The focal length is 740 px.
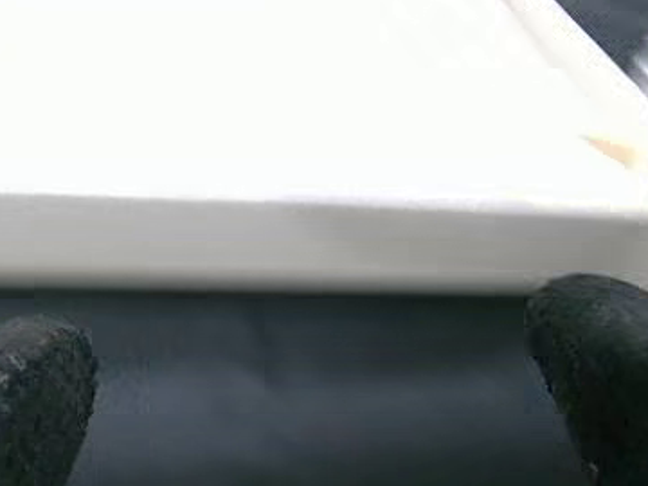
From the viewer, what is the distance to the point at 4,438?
6.7 cm

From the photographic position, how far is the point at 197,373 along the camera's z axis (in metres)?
0.192

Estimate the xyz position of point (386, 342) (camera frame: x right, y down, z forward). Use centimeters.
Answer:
(1.7, 2.9, 21.0)

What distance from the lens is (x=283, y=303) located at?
21.4 cm

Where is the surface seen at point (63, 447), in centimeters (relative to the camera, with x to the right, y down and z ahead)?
(-3.1, 2.4, 8.4)

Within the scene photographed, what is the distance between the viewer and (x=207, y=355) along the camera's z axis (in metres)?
0.197

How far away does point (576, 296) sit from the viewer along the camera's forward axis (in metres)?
0.097

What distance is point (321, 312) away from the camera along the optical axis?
21.4cm

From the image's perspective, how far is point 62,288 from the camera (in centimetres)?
20.2

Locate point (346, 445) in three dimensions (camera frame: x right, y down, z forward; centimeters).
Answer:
(0.6, 5.2, 18.8)

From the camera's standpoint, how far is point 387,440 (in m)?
0.191

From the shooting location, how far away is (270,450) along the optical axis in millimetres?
183
